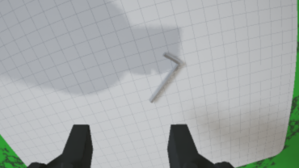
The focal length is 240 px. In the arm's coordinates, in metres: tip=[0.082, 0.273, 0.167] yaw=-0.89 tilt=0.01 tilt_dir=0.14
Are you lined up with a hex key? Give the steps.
Hex key: pixel (169, 76)
Where the gripper would land: (129, 75)
Offset right in the image ≈ 0.030 m
Offset up in the image ≈ 0.001 m
Image right, in the arm's axes = (cos(yaw), sin(yaw)) = (cos(-0.89), sin(-0.89)) = (0.629, -0.777)
Image up, in the arm's axes = (-sin(yaw), cos(yaw)) = (0.777, 0.629)
Move = offset right × image right + offset up × image up = 0.030 × (0.629, -0.777) + 0.001 × (0.777, 0.629) = (0.020, -0.023) m
Target = tip + move = (0.082, 0.273) + (0.020, -0.023) = (0.102, 0.250) m
Length of the move = √(0.020² + (-0.023)²) = 0.030 m
Lined up (within 0.02 m)? 0.030 ≥ 0.02, so no
